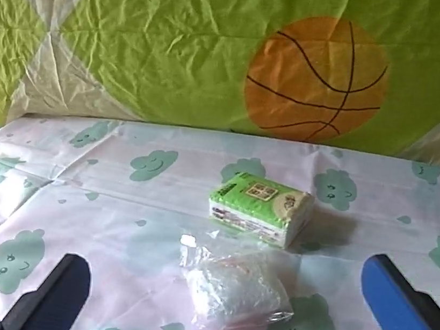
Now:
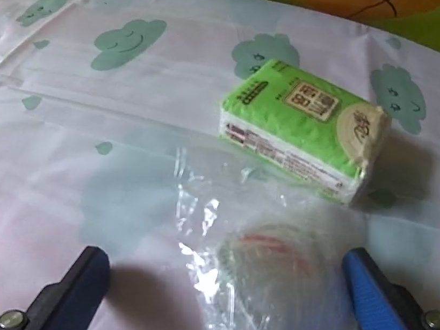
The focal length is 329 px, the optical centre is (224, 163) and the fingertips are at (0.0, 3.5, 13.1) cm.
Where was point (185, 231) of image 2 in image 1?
[187, 262]
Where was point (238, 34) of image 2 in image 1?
[226, 159]
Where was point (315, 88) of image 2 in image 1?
[264, 185]
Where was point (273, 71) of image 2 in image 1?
[240, 178]
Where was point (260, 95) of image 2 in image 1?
[231, 190]
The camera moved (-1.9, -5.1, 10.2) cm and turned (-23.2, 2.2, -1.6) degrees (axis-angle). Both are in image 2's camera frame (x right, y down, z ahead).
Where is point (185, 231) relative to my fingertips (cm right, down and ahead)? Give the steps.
In image 1: (187, 262)
Lens distortion: small
With the camera's turn undone = (187, 262) rotated by (23.2, -2.2, 1.6) degrees = (175, 125)
Parallax in y = 125 − 231 = -106 px
Pixels from centre = 125 − 163 = -38 px
Depth = (focal length × move down − pixels from centre × move ahead) / parallax = (329 × (-5.1) − (-38) × 10.2) / (-106) = (-1677.9 − (-387.6)) / (-106) = -1290.3 / (-106) = 12.2 cm
Right of the camera = (x − centre x) × depth / focal length = (185 − 224) × 12.2 / 329 = -1.4 cm
Down from the camera = (y − centre y) × depth / focal length = (231 − 163) × 12.2 / 329 = 2.5 cm
From the fingertips = (right, down, depth) − fingertips = (-1.4, 2.5, 12.2) − (0.0, 3.5, 13.1) = (-1.4, -1.0, -0.9) cm
Would closing now pinch that exact spot? maybe
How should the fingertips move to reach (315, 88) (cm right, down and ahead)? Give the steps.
In image 1: (264, 185)
Lens distortion: small
With the camera's turn undone = (264, 185) rotated by (23.2, -2.2, 1.6) degrees = (254, 49)
Parallax in x = 254 − 315 = -61 px
Pixels from centre = 254 − 224 = 30 px
Depth = (focal length × move right − pixels from centre × move ahead) / parallax = (329 × (-1.9) − 30 × 10.2) / (-61) = (-625.1 − 306) / (-61) = -931.1 / (-61) = 15.3 cm
Right of the camera ≈ 4.4 cm
Down from the camera ≈ -3.7 cm
From the fingertips = (right, down, depth) − fingertips = (4.4, -3.7, 15.3) − (0.0, 3.5, 13.1) = (4.4, -7.2, 2.2) cm
Would closing now pinch that exact spot? no
